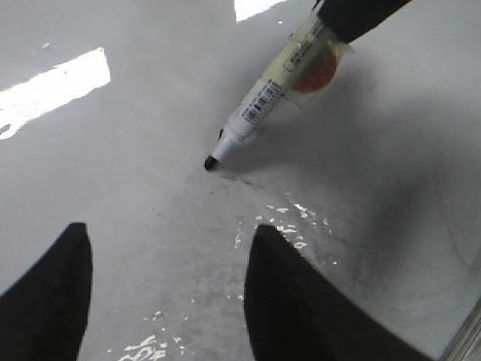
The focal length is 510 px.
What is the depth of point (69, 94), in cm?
26.4
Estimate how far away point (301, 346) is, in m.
0.076
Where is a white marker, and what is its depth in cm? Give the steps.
Pixel: (311, 39)
Edge pixels: (219, 136), (327, 27)
Size in pixels = √((327 - 219)² + (136 - 27)²) = 153 px
Actual size ≈ 8.1 cm
Depth = focal length × actual size / size in pixels = 510 × 8.1 / 153 = 27.0 cm
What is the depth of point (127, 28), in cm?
30.2
